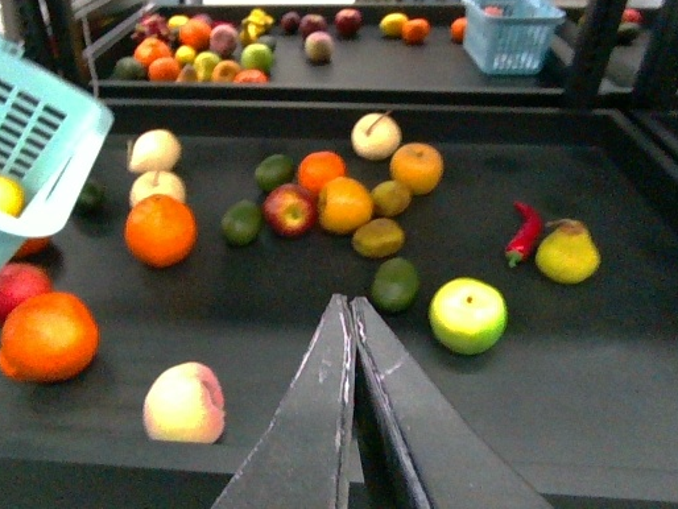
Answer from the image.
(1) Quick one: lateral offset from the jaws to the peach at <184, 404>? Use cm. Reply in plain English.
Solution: About 11.7 cm to the left, I think.
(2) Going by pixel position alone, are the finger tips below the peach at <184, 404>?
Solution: No.
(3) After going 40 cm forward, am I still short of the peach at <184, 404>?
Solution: No.
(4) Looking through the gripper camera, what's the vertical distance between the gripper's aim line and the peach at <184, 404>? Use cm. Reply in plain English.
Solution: 33.4 cm down in the tool frame.
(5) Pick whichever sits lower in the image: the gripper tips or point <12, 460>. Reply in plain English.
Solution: In the image, point <12, 460> appears lower than the gripper tips.
